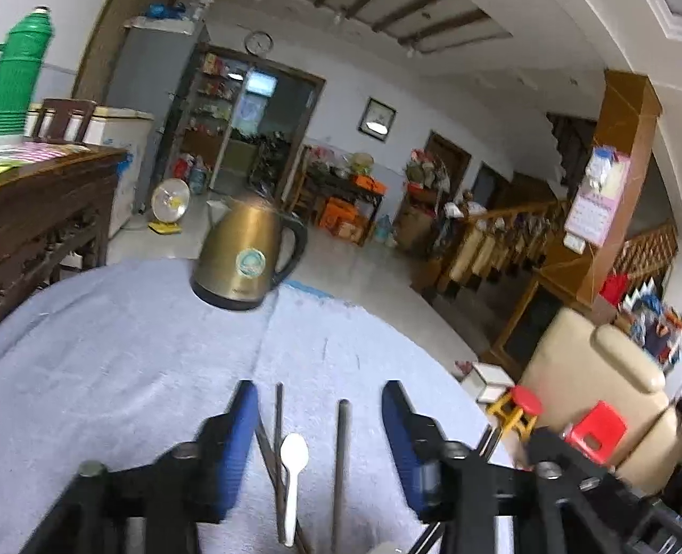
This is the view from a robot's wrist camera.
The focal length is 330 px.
**Find the depth of the spot at pixel (x=60, y=372).
Options: 0.60 meters | 0.27 meters**
0.27 meters

**how far the spot at pixel (x=239, y=80) from the spot at pixel (x=485, y=258)
Options: 0.73 meters | 2.20 meters | 1.27 meters | 3.82 meters**
3.82 meters

**Is the spot at pixel (x=239, y=80) set back farther from the camera than the spot at pixel (x=510, y=356)?
Options: Yes | No**
Yes

**Check whether the distance from the camera to the spot at pixel (x=445, y=81) exceeds 8 meters.
Options: No | Yes**
No

